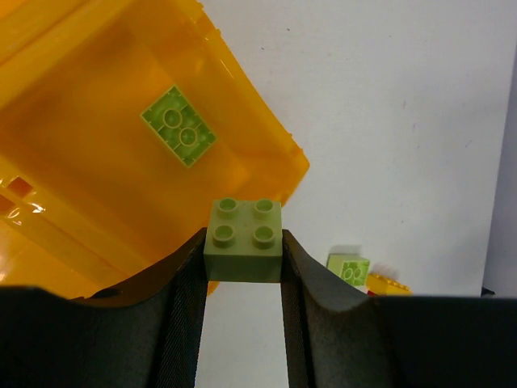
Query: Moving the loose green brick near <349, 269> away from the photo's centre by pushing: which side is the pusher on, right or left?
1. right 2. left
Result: 2
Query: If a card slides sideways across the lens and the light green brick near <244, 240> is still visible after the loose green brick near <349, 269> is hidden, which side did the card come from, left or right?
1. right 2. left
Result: 1
